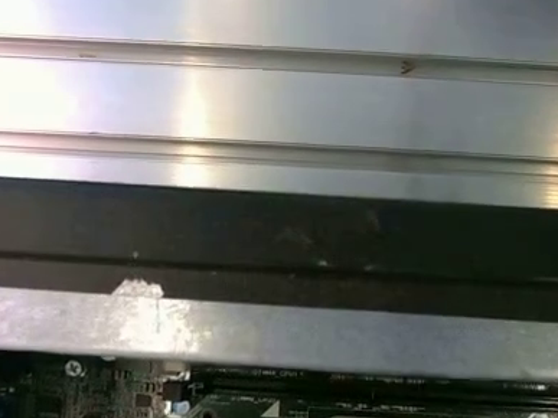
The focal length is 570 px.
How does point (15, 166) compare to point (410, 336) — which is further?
point (15, 166)

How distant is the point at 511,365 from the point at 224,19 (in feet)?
0.71

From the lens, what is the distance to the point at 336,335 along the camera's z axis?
6.0 centimetres

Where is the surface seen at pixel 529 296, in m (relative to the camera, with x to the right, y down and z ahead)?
(0.027, 0.009, 0.058)

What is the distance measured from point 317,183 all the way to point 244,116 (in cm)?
4.2

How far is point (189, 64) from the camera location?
0.25 metres

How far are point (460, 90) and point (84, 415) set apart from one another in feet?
0.64

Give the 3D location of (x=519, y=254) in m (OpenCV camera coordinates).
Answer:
(0.025, 0.005, 0.058)

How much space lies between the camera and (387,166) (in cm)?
24.1

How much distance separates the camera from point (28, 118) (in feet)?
0.83

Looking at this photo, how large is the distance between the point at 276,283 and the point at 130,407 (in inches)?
6.75

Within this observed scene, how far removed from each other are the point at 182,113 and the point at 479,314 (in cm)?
20.5

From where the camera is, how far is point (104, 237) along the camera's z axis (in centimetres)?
6.3

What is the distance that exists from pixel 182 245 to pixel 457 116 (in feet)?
0.66

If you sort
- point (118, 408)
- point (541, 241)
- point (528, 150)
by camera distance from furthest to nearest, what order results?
point (528, 150)
point (118, 408)
point (541, 241)

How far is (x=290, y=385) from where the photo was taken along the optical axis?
0.20 m

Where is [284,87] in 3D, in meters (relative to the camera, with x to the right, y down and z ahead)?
(0.003, -0.051, 0.244)

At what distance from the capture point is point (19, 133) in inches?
9.92

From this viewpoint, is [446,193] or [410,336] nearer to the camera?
[410,336]

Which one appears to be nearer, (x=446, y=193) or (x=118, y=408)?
(x=118, y=408)

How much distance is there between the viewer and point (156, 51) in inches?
9.80

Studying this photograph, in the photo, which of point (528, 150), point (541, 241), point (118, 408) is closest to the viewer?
point (541, 241)

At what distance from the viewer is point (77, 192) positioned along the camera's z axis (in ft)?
0.21
